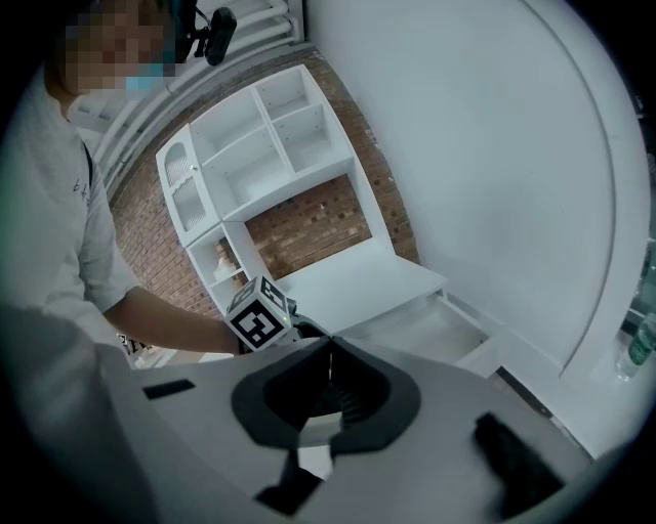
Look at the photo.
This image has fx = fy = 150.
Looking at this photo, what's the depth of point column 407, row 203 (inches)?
Close to 37.2 in.
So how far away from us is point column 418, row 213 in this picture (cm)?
It's about 87.3 cm away.
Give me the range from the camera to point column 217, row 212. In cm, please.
I'd say 64.3 cm.
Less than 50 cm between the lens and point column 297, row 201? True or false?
false
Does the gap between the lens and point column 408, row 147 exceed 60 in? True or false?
false
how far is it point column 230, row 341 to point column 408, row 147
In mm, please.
I'd say 1030 mm.
